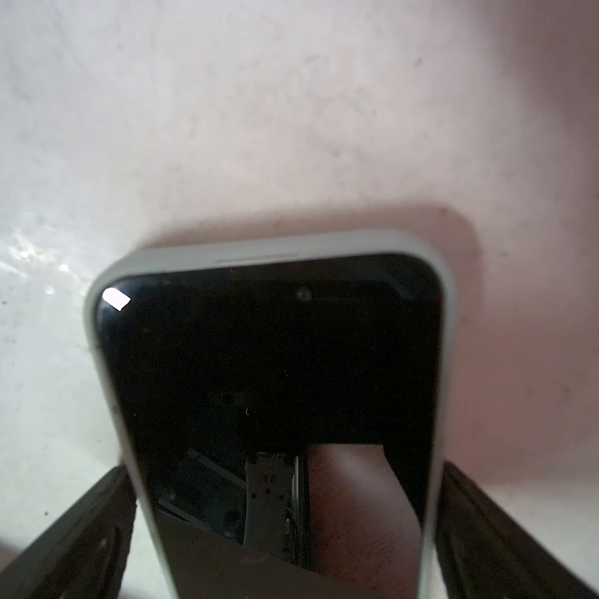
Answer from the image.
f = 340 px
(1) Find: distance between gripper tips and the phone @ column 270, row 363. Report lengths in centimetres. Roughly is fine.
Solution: 4 cm
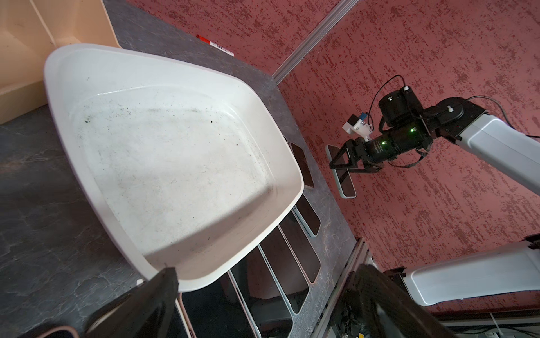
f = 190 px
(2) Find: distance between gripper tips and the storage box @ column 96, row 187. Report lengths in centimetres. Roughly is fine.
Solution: 16 cm
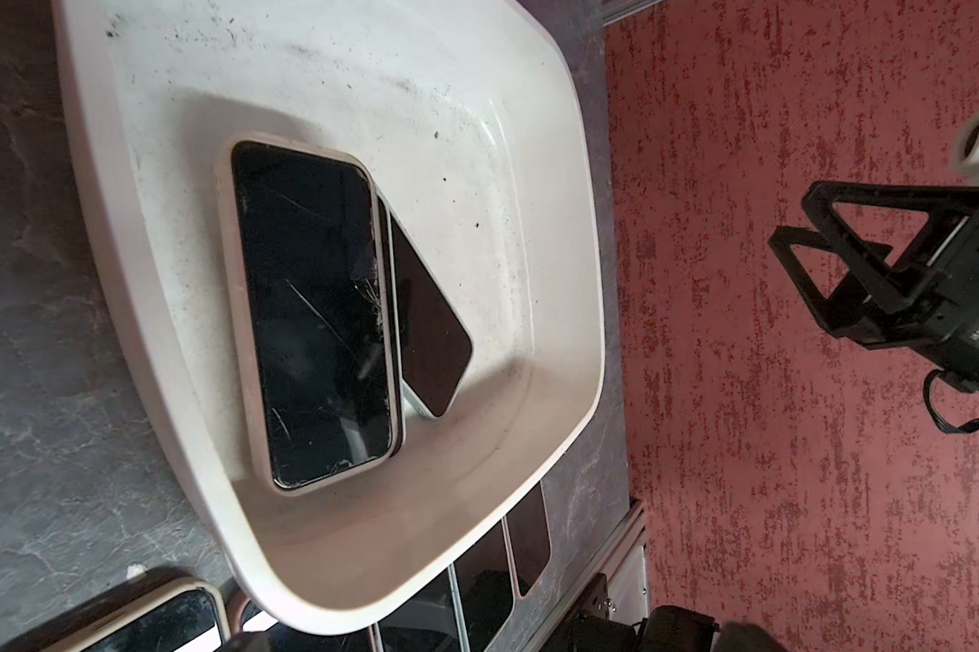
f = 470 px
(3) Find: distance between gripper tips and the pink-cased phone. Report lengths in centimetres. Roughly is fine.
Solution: 18 cm
